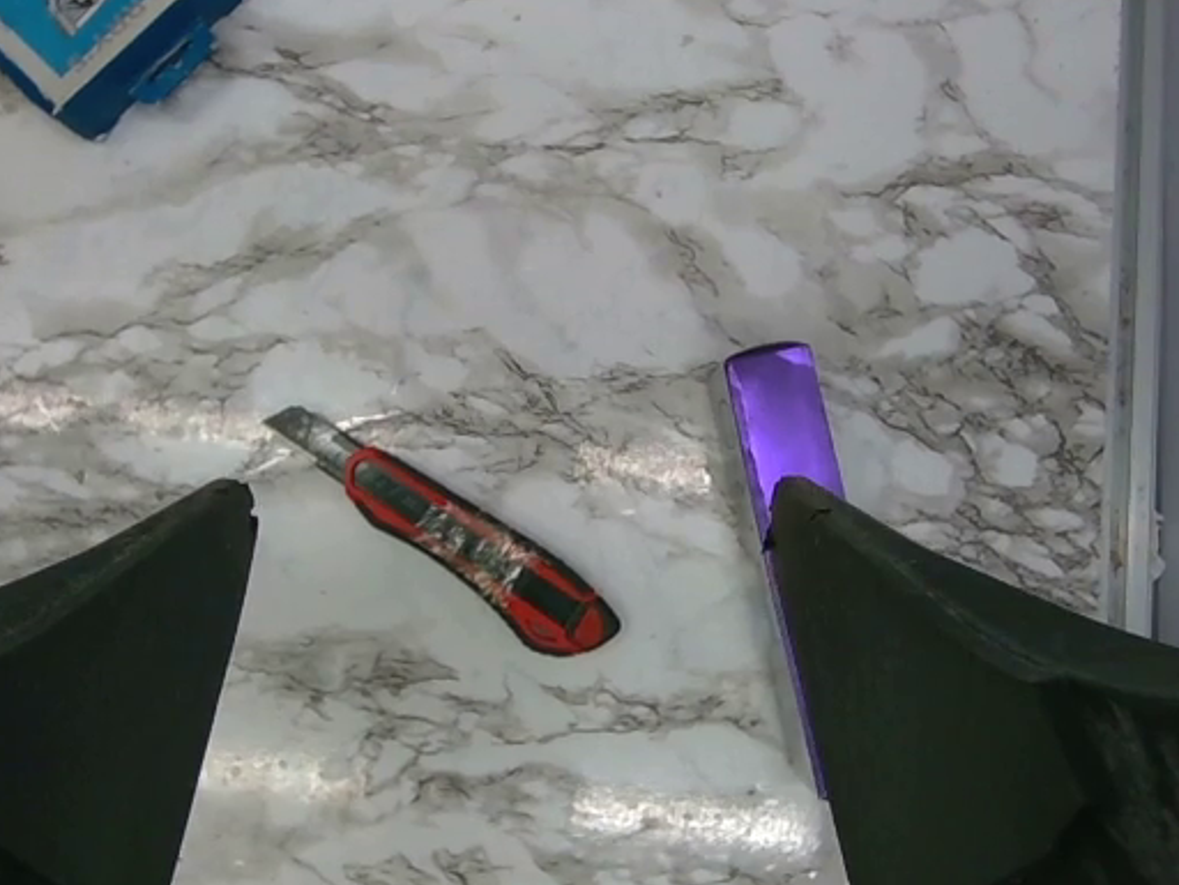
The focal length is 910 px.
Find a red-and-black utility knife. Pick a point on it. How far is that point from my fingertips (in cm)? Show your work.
Where the fingertips would meet: at (508, 500), depth ≈ 14.9 cm
Red-and-black utility knife: at (535, 593), depth ≈ 41.3 cm
Forward = object depth - fingertip depth = 41.3 - 14.9 = 26.4 cm
Right of the fingertips ≈ 0.2 cm
Down from the fingertips ≈ 7.7 cm
Distance = √(forward² + right² + down²) = √(26.4² + 0.2² + 7.7²) = 27.5 cm
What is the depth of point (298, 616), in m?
0.431
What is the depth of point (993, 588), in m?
0.095
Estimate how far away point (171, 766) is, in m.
0.116
